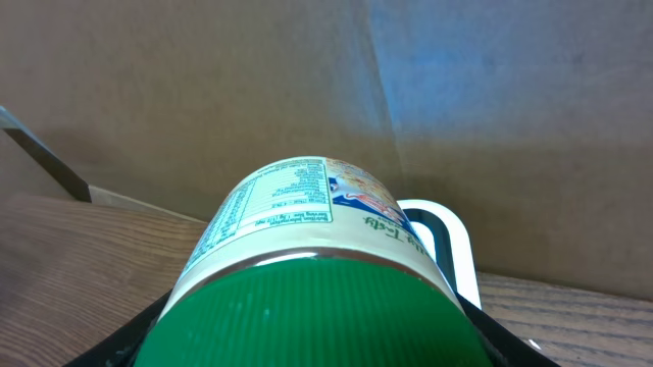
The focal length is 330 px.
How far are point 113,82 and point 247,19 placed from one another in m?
0.167

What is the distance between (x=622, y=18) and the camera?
0.106 m

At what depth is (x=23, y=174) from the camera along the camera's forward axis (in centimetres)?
65.6

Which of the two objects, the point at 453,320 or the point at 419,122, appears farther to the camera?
the point at 419,122

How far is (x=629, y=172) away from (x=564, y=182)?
23 millimetres

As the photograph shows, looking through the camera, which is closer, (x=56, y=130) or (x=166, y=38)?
(x=166, y=38)

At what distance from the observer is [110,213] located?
0.442m

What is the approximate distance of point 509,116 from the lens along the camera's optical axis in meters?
0.145

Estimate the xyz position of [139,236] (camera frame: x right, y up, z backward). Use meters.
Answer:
(-0.210, -0.061, -0.375)

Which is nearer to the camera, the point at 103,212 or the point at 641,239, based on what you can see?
the point at 641,239

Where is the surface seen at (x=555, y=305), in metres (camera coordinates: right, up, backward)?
(0.130, -0.069, -0.183)

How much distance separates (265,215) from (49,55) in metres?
0.326

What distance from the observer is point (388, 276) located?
0.062 m

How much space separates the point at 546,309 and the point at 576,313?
0.014 meters

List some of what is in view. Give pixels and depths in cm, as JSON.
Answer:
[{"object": "green-lidded jar", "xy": [305, 254], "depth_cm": 6.3}]

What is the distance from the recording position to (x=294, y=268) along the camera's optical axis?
0.197ft

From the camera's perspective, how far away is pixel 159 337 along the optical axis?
0.062 meters

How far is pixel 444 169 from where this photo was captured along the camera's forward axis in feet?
0.597
